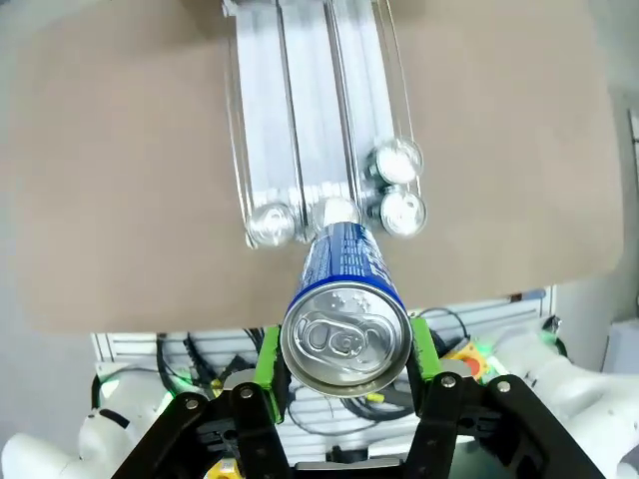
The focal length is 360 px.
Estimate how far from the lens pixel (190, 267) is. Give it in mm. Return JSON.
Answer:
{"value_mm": 527}
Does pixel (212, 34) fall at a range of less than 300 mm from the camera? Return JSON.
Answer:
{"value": false}
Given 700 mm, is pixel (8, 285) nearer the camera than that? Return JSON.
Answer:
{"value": false}
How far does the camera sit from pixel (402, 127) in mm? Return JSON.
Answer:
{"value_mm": 508}
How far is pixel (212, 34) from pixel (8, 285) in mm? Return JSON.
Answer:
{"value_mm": 1816}
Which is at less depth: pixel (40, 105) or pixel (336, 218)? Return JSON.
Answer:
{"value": "pixel (336, 218)"}
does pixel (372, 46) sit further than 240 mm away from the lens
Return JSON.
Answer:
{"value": true}
